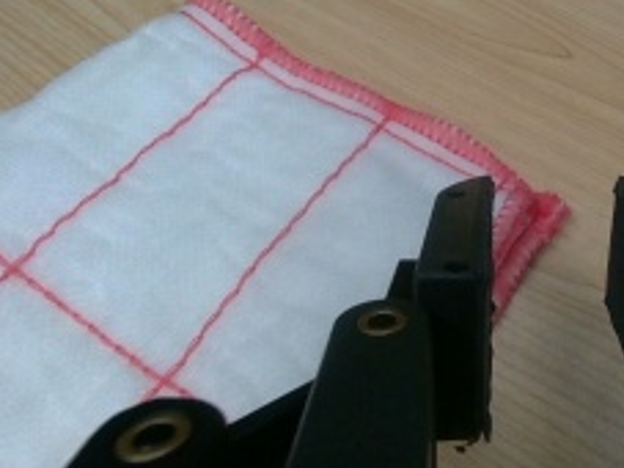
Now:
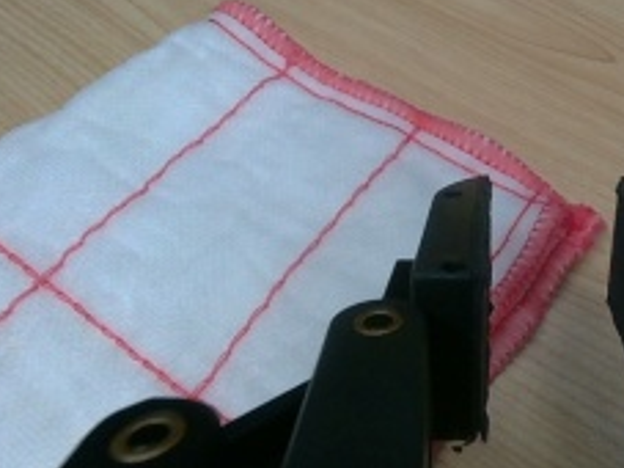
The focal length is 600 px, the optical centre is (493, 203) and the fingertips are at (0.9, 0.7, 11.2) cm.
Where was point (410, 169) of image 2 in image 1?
[380, 158]
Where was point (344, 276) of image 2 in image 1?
[315, 262]
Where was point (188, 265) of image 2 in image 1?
[160, 253]
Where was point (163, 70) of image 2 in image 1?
[134, 61]
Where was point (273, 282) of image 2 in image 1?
[244, 268]
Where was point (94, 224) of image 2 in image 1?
[66, 213]
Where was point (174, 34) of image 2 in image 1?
[145, 26]
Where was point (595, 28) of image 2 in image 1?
[554, 25]
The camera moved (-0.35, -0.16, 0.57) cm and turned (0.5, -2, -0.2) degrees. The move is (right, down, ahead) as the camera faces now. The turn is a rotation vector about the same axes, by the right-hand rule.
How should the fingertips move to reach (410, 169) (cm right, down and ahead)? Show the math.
In image 1: (380, 158)
Lens distortion: small
With the camera's turn undone = (380, 158) rotated by (-0.5, 2, 0.2) degrees = (402, 163)
Shift in x = 402 - 410 = -8 px, too small to triangulate
Depth by eye: about 16.8 cm
Right of the camera = (x - centre x) * depth / focal length = (410 - 493) * 16.8 / 600 = -2.3 cm
Down from the camera = (y - centre y) * depth / focal length = (169 - 203) * 16.8 / 600 = -1.0 cm
From the fingertips = (right, down, depth) - fingertips = (-2.3, -1.0, 16.8) - (0.9, 0.7, 11.2) = (-3.2, -1.7, 5.6) cm
Between the fingers? no
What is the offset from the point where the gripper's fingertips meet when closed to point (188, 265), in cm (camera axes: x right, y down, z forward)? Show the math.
In image 1: (160, 253)
Lens distortion: small
With the camera's turn undone = (160, 253) rotated by (-0.5, 2, 0.2) degrees = (186, 256)
Shift in y = 256 - 265 = -9 px, too small to triangulate
Depth by eye: about 14.8 cm
Right of the camera = (x - centre x) * depth / focal length = (188 - 493) * 14.8 / 600 = -7.5 cm
Down from the camera = (y - centre y) * depth / focal length = (265 - 203) * 14.8 / 600 = 1.5 cm
From the fingertips = (right, down, depth) - fingertips = (-7.5, 1.5, 14.8) - (0.9, 0.7, 11.2) = (-8.4, 0.8, 3.6) cm
Between the fingers? no
